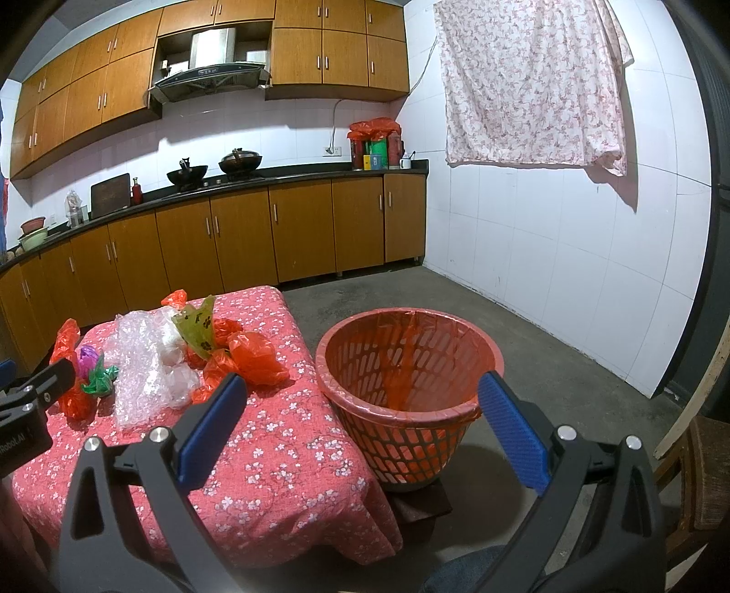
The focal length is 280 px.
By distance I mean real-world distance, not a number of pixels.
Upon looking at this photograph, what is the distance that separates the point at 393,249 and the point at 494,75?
1.452 m

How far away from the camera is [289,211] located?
5.574ft

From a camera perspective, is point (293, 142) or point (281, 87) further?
point (293, 142)

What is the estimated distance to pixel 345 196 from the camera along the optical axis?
1.803 metres

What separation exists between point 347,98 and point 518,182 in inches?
64.15

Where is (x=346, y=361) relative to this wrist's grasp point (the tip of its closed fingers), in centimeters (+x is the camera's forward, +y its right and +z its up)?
(36.7, -3.1, -8.0)

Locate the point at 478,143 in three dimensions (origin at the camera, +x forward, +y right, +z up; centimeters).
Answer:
(139.5, 69.0, 92.0)

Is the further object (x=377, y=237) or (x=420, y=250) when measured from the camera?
(x=420, y=250)

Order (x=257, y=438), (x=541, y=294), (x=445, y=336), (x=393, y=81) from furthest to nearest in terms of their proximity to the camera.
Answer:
1. (x=393, y=81)
2. (x=541, y=294)
3. (x=445, y=336)
4. (x=257, y=438)

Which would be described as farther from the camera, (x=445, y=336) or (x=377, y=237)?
(x=377, y=237)

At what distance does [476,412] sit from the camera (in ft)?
0.976

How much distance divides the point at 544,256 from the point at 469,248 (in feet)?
1.913

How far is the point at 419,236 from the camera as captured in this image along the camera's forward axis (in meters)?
2.140

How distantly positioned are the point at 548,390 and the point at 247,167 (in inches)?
84.02

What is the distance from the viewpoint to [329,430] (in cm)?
28.3

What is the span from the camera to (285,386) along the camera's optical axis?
339 millimetres

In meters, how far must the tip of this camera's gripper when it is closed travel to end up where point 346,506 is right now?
0.185

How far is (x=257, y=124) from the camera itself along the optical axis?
1.827 metres

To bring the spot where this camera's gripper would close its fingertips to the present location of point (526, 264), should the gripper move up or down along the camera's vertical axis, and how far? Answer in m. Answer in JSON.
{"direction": "up", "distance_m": 0.212}

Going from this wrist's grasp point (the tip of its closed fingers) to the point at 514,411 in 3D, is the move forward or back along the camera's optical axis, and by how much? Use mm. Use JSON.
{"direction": "back", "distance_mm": 48}

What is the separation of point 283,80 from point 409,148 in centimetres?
114.8

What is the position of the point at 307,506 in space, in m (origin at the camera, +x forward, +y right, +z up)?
(0.198, -0.050, -0.189)

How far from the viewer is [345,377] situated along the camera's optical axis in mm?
491

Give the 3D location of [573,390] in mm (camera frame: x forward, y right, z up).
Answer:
(857, 852, -378)

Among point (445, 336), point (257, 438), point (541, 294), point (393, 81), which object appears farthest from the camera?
point (393, 81)

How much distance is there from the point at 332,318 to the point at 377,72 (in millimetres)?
1891

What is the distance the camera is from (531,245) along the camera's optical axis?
1252 millimetres
